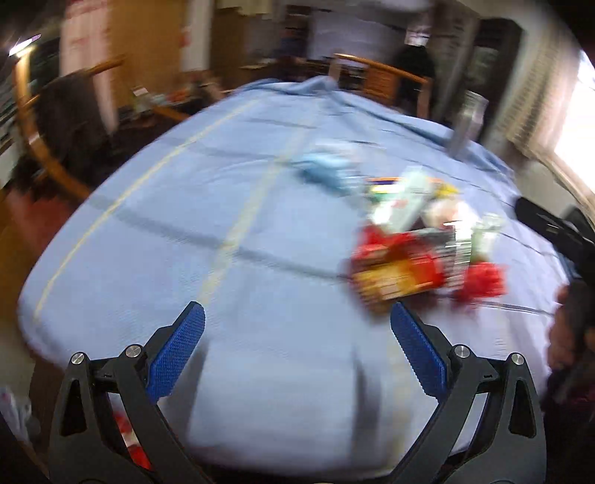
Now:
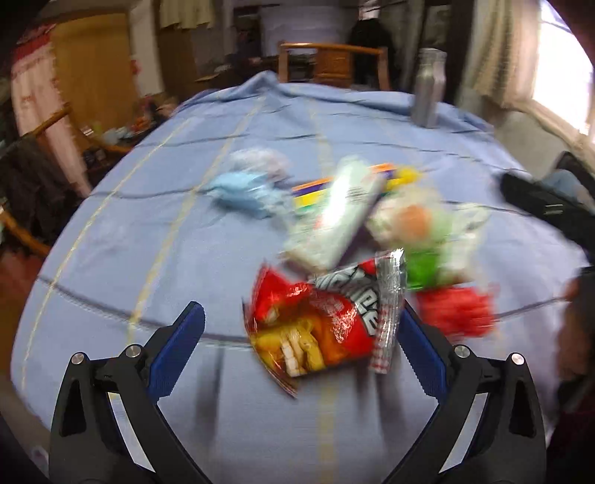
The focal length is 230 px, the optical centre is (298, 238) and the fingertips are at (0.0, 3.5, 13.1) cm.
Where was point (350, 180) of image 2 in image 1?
[415, 182]
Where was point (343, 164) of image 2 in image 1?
[408, 170]
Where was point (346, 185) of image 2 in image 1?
[413, 185]
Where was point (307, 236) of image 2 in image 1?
[386, 212]
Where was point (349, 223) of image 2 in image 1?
[412, 210]
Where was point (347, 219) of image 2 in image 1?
[411, 207]
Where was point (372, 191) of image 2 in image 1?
[429, 193]
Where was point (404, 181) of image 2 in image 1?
[448, 193]
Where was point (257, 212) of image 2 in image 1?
[335, 190]
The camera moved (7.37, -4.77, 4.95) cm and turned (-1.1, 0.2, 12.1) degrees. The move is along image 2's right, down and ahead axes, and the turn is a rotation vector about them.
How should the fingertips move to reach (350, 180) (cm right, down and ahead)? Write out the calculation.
Same point in image 1: (415, 182)
Lens distortion: too large to triangulate
Estimated depth: about 17.9 cm
Right of the camera: about 4.3 cm
Down from the camera: about -4.7 cm
From the fingertips = (right, down, depth) - fingertips = (4.3, -4.7, 17.9) - (0.0, 3.5, 13.1) = (4.3, -8.2, 4.8) cm
Between the fingers? no
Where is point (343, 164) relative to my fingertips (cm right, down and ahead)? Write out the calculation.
Same point in image 1: (408, 170)
Lens distortion: too large to triangulate
Estimated depth: about 18.5 cm
Right of the camera: about 3.8 cm
Down from the camera: about -6.3 cm
From the fingertips = (right, down, depth) - fingertips = (3.8, -6.3, 18.5) - (0.0, 3.5, 13.1) = (3.8, -9.8, 5.4) cm
Between the fingers? no
